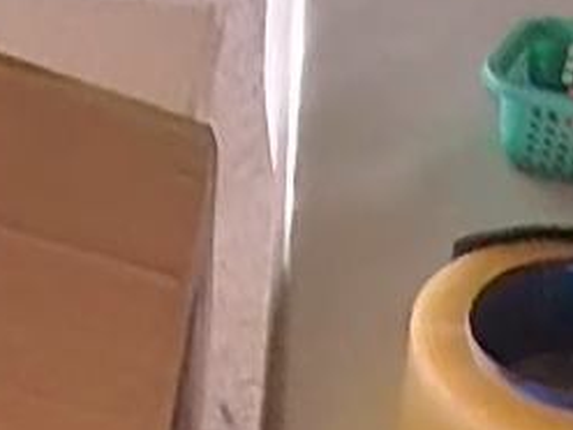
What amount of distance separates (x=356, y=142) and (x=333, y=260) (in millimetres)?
95

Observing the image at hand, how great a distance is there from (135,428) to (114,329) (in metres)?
0.050

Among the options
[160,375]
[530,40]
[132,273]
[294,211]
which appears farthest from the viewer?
[530,40]

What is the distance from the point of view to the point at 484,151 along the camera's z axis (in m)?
0.599

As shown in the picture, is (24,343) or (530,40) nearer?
(24,343)

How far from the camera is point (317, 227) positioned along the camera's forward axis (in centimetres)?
54.2

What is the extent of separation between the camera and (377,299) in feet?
1.656

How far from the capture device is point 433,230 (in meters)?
0.576

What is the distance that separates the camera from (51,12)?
25.74 inches

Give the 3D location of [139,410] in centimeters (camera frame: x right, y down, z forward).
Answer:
(-4.6, 6.1, 41.2)

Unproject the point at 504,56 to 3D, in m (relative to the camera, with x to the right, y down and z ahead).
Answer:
(0.101, -0.073, 0.605)

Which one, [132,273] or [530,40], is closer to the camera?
[132,273]

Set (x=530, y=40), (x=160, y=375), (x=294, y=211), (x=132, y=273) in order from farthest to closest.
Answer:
(x=530, y=40)
(x=294, y=211)
(x=132, y=273)
(x=160, y=375)

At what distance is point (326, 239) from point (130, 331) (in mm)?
116

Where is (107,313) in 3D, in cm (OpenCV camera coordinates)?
(-6.1, 3.4, 45.7)

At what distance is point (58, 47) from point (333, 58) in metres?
0.146

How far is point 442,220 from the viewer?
1.909 feet

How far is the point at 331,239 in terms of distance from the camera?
0.532 meters

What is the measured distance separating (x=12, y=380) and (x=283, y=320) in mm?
120

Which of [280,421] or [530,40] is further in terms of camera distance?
[530,40]

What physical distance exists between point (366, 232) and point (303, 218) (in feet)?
0.088

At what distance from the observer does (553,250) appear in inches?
18.72

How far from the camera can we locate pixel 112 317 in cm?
45.4
